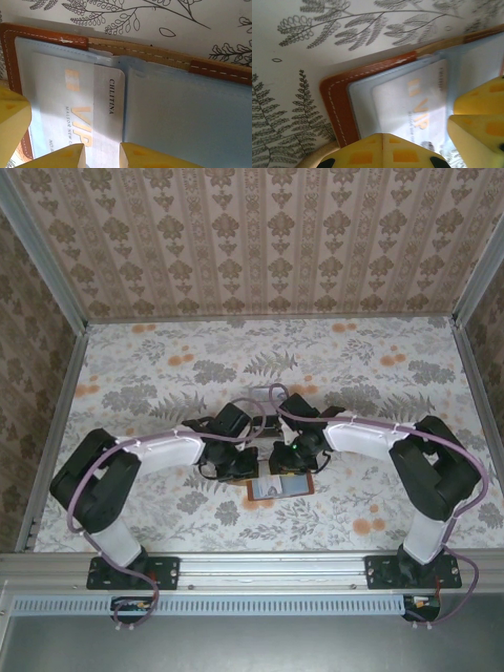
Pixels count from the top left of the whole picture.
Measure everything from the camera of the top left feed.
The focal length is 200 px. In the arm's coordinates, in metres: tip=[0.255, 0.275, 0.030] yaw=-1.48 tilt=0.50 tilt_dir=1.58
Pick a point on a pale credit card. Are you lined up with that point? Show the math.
Pale credit card: pixel (89, 100)
Going straight down, the gripper lands at: (113, 136)
Gap right in the picture: about -0.014 m
Gap up in the picture: about 0.016 m
Picture right, in the arm's axes = (cos(yaw), sin(yaw)) = (cos(-1.48), sin(-1.48)) = (0.091, -0.996)
Picture up, in the arm's axes = (-sin(yaw), cos(yaw)) = (0.996, 0.091)
Move = gap right * picture right + gap up * picture up = -0.014 * (0.091, -0.996) + 0.016 * (0.996, 0.091) = (0.015, 0.015) m
New position = tip + move = (0.255, 0.275) + (0.015, 0.015) = (0.270, 0.290) m
Length of the move = sqrt(0.015^2 + 0.015^2) = 0.021 m
Lined up (within 0.02 m)? 0.021 >= 0.02, so no
